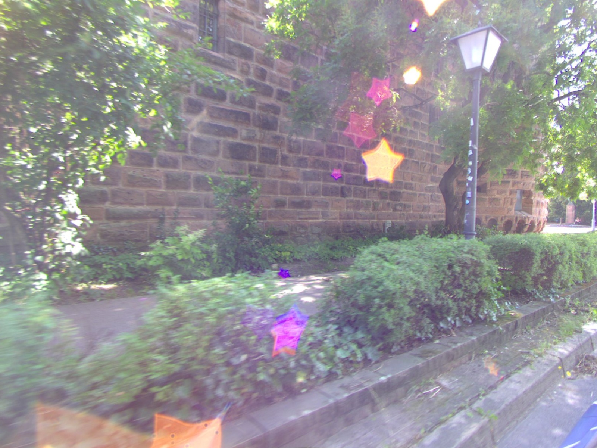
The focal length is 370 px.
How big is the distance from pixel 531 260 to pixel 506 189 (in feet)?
43.7

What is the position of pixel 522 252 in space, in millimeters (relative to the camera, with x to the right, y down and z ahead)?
(3123, 388, 5071)

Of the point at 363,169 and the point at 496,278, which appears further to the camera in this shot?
the point at 363,169

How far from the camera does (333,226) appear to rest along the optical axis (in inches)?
469

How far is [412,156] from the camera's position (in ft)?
47.8

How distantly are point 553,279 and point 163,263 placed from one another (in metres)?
6.24

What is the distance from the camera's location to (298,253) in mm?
8913

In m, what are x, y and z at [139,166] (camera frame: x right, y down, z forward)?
(-3.39, -1.19, 8.00)

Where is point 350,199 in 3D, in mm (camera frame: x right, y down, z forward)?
(1759, -807, 12404)

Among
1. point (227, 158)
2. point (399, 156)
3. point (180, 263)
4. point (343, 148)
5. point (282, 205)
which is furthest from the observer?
point (399, 156)

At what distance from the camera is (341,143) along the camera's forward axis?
11974 millimetres

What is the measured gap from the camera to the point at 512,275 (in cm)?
509

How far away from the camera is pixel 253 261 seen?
7.41m

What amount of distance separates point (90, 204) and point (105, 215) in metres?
0.34

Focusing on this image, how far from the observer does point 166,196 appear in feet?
27.5

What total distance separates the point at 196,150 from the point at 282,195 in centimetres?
278

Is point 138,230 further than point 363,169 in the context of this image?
No

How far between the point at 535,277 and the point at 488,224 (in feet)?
41.5

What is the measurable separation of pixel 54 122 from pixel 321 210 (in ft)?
25.3

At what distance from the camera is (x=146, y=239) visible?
8152mm

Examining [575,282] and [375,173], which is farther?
[375,173]

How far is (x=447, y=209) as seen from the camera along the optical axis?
12.8 metres

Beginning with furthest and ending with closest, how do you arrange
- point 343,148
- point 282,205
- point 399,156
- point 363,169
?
point 399,156, point 363,169, point 343,148, point 282,205
